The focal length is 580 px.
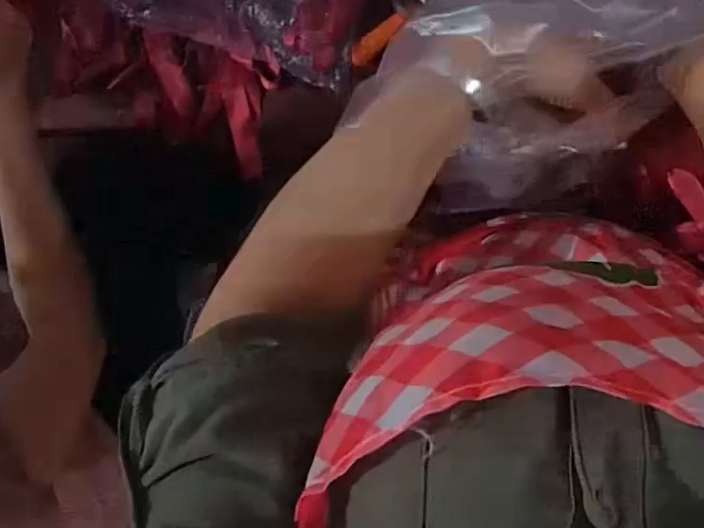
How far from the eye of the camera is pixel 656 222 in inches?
15.72

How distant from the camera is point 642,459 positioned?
0.503 feet

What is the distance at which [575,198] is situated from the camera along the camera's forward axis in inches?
16.14

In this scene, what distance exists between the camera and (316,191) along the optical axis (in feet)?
0.948

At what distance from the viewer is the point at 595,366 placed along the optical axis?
6.17 inches

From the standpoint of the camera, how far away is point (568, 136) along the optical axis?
13.19 inches

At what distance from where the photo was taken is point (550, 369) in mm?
156

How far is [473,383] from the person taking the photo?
16.0 cm
